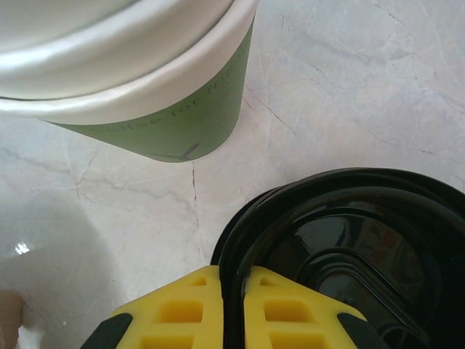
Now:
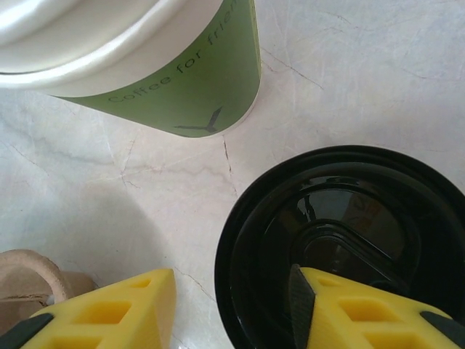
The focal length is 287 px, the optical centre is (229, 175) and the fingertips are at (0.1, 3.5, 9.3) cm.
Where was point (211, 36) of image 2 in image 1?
[211, 87]
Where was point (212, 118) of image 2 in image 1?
[188, 151]
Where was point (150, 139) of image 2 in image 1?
[115, 154]
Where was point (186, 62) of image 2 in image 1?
[181, 108]
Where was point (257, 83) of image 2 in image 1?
[235, 122]
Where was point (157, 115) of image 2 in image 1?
[135, 144]
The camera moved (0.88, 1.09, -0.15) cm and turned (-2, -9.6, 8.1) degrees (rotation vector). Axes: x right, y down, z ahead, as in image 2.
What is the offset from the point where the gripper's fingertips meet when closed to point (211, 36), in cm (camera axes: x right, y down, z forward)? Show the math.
Same point in image 1: (211, 87)
Lens distortion: small
Corrected for the turn = (211, 87) rotated by (2, 9.6, -8.1) degrees = (246, 76)
Disparity in y = 76 - 36 = 40 px
Pixels from centre = 76 - 175 = -99 px
Depth = (focal length * move down - pixels from centre * move ahead) / disparity = (287 * 1.09 - (-99) * (-0.15)) / 40 = (312.83 - 14.85) / 40 = 297.98 / 40 = 7.4 cm
Right of the camera = (x - centre x) * depth / focal length = (211 - 229) * 7.4 / 287 = -0.5 cm
Down from the camera = (y - centre y) * depth / focal length = (36 - 175) * 7.4 / 287 = -3.6 cm
From the fingertips = (right, down, depth) - fingertips = (-0.5, -3.6, 7.4) - (0.1, 3.5, 9.3) = (-0.6, -7.1, -1.9) cm
Is that point where the fingertips would close? no
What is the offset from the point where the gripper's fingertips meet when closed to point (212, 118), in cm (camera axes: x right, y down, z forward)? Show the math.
Same point in image 1: (188, 151)
Lens distortion: small
Corrected for the turn = (188, 151) rotated by (2, 9.6, -8.1) degrees = (233, 144)
Disparity in y = 144 - 118 = 26 px
Pixels from centre = 144 - 175 = -31 px
Depth = (focal length * move down - pixels from centre * move ahead) / disparity = (287 * 1.09 - (-31) * (-0.15)) / 26 = (312.83 - 4.65) / 26 = 308.18 / 26 = 11.9 cm
Right of the camera = (x - centre x) * depth / focal length = (212 - 229) * 11.9 / 287 = -0.7 cm
Down from the camera = (y - centre y) * depth / focal length = (118 - 175) * 11.9 / 287 = -2.4 cm
From the fingertips = (right, down, depth) - fingertips = (-0.7, -2.4, 11.9) - (0.1, 3.5, 9.3) = (-0.8, -5.9, 2.6) cm
Is that point where the fingertips would close? no
